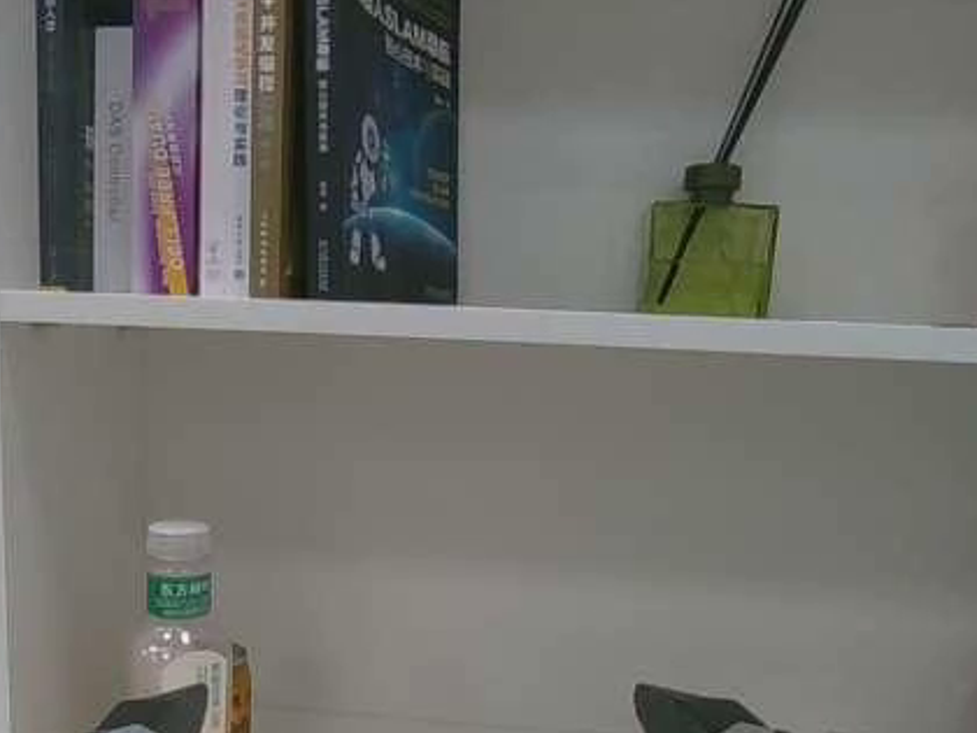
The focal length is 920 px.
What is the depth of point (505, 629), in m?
0.77
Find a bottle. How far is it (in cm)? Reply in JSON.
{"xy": [710, 245], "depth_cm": 66.8}
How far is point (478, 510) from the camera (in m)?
0.76
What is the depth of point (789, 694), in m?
0.75
